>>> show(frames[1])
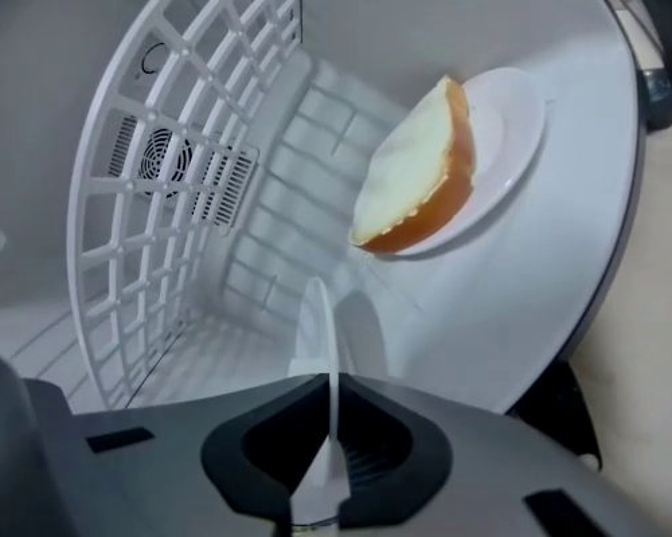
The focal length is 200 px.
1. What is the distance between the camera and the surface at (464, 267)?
0.088 m
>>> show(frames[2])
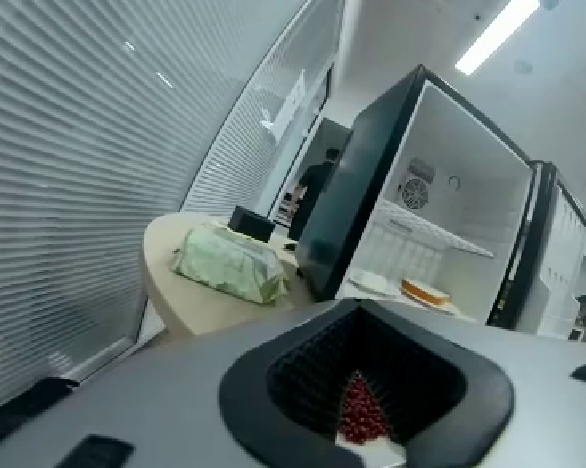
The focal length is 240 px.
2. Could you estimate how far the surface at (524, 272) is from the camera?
0.385 m
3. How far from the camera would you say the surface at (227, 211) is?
1.533 m
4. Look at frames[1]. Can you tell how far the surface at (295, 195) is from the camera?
0.218 m
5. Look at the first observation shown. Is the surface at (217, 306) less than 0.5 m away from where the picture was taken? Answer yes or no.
yes
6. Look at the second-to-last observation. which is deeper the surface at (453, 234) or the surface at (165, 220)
the surface at (165, 220)
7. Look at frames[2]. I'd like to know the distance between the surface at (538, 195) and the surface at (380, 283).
0.438 m
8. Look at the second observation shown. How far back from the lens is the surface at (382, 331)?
0.073 m
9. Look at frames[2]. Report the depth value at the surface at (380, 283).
0.474 m
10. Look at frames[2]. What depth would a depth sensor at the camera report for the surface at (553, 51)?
1.123 m
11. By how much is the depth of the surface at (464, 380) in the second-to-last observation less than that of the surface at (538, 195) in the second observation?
0.310 m
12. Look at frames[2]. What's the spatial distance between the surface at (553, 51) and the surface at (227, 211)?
3.580 m
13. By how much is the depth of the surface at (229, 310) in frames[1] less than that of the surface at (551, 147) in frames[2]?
1.933 m
